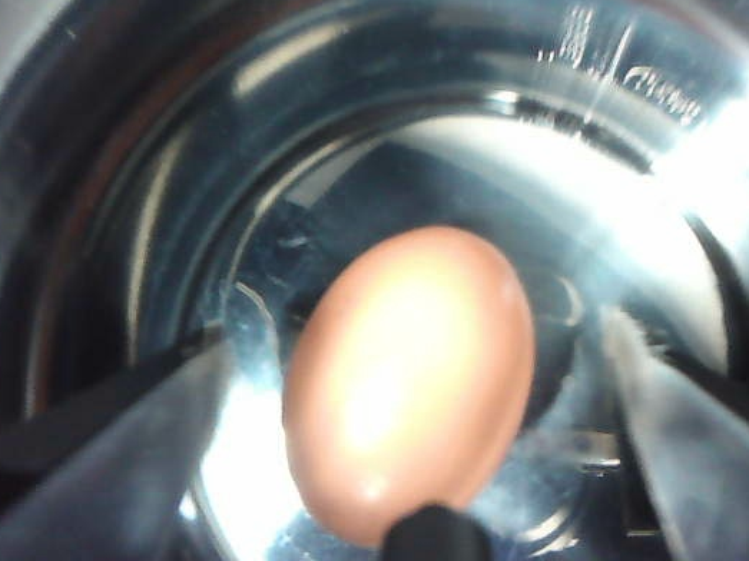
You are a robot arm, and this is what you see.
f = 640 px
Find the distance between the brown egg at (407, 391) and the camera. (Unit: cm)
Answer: 10.1
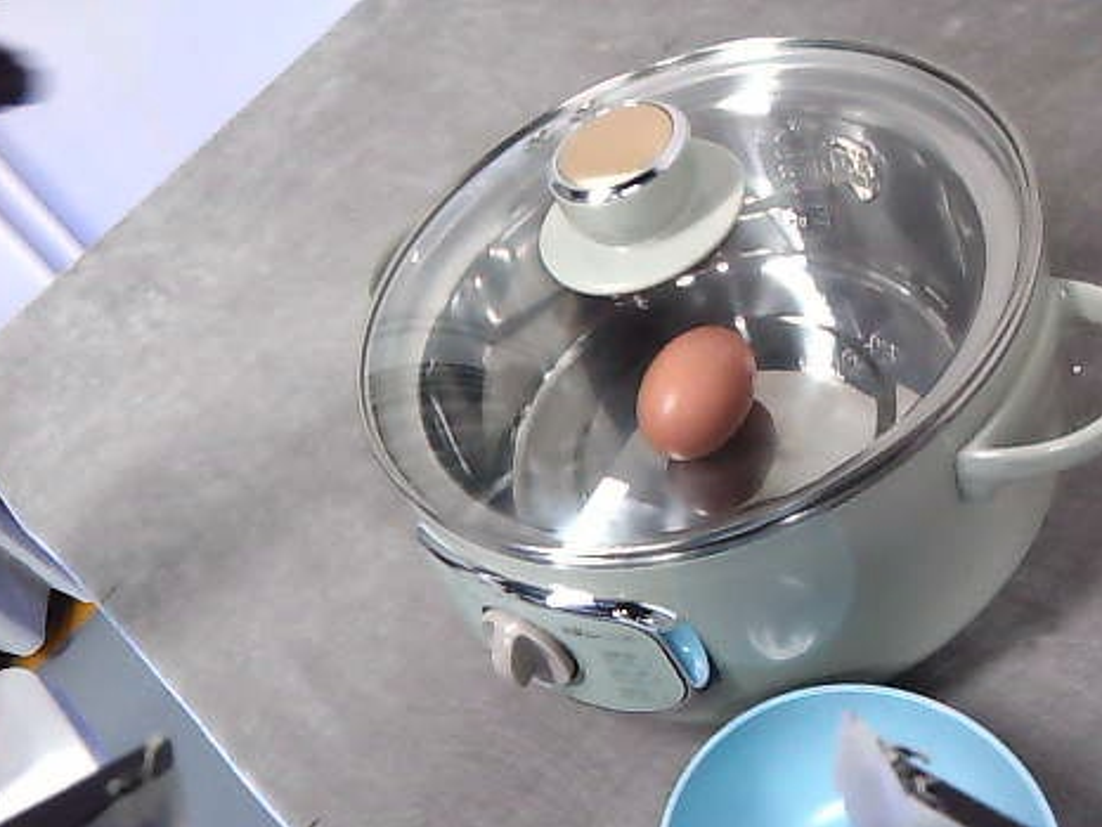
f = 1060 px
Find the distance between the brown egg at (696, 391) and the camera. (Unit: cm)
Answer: 40.8
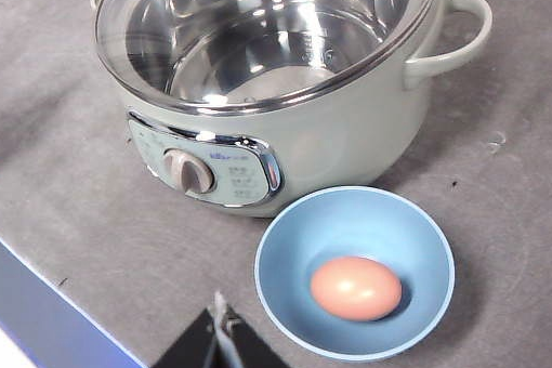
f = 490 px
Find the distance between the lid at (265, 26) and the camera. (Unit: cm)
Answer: 44.9
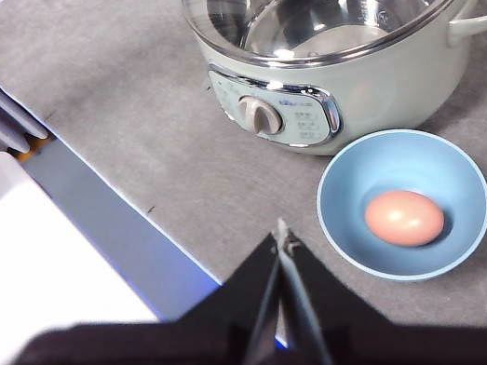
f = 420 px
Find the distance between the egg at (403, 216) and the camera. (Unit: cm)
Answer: 32.0
